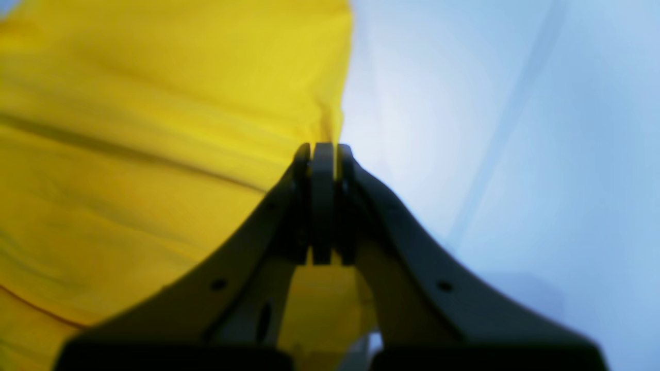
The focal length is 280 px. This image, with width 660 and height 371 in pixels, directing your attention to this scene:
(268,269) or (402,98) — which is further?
(402,98)

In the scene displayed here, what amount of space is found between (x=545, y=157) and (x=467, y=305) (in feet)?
0.550

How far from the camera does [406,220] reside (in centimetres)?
7.6

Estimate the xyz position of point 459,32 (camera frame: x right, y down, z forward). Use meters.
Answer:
(0.081, -0.097, 0.178)

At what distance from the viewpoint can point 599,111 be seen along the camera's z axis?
0.174 m

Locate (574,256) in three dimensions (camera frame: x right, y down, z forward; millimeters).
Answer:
(149, 43, 171)

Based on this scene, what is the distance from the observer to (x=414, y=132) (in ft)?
0.581

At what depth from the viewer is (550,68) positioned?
17.5cm

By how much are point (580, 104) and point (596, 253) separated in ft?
0.303

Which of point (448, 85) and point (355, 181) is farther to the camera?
point (448, 85)

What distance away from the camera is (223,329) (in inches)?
1.92

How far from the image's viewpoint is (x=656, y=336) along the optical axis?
0.167 m

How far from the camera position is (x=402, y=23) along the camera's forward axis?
18.0cm

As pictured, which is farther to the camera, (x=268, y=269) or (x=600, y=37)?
(x=600, y=37)

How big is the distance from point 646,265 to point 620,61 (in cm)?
12.7

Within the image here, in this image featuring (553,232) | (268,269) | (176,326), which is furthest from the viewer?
(553,232)

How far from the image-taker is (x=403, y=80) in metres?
0.178

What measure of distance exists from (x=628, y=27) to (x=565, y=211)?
0.406 ft

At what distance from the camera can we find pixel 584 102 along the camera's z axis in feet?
0.571

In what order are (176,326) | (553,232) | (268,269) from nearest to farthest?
(176,326), (268,269), (553,232)

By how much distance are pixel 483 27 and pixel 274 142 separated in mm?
150

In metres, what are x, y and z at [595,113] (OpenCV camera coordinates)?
(0.165, -0.045, 0.174)

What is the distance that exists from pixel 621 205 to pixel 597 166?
0.028 meters
